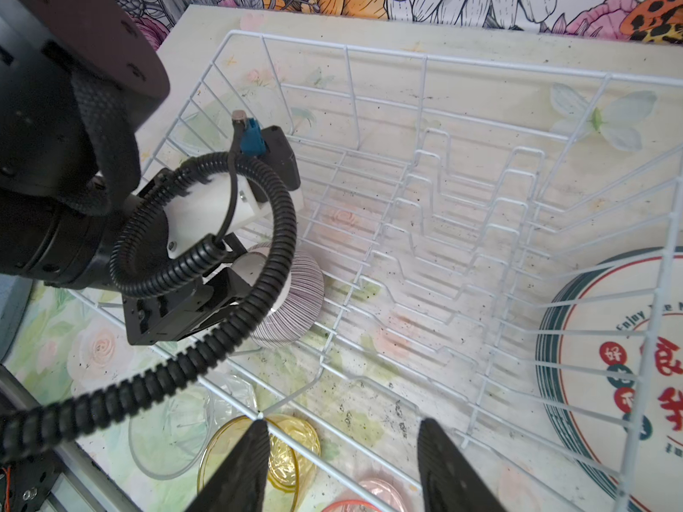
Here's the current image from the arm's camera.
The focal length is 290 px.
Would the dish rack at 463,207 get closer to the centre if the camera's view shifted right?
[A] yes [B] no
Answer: A
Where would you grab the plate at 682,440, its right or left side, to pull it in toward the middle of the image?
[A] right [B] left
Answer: B
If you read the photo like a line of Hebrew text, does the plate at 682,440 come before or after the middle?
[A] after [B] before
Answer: B
